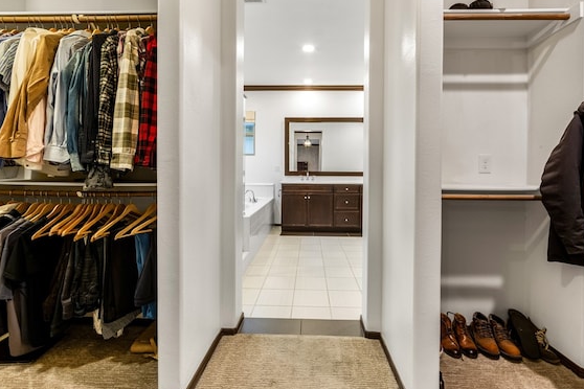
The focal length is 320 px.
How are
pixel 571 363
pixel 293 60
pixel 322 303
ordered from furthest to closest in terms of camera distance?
pixel 293 60, pixel 322 303, pixel 571 363

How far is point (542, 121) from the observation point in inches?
70.4

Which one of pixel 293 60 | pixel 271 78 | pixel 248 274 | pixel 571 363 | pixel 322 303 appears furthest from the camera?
pixel 271 78

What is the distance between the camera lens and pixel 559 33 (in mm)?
1657

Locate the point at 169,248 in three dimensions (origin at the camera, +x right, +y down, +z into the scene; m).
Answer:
(-0.54, 0.23, 1.42)

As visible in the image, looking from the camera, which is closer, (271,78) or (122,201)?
(122,201)

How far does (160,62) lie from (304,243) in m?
3.75

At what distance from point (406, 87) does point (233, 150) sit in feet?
3.71

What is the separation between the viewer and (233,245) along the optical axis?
211cm

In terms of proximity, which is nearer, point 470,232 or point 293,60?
point 470,232

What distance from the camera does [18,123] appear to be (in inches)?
64.2

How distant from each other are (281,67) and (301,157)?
171 centimetres

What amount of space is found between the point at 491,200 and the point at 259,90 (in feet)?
16.1

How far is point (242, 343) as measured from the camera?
1999 millimetres

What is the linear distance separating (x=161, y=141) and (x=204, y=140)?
1.08 ft

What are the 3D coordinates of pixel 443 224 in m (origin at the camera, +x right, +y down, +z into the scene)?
(0.96, 0.19, 1.97)

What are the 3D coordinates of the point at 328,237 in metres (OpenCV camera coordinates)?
(0.60, 0.70, 5.15)

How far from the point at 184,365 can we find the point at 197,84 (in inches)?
52.8

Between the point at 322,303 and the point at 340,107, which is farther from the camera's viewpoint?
the point at 340,107

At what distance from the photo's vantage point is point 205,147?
1.72 meters

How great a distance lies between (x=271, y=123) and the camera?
5.96m

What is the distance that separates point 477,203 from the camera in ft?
6.38

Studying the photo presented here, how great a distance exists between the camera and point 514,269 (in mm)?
1955
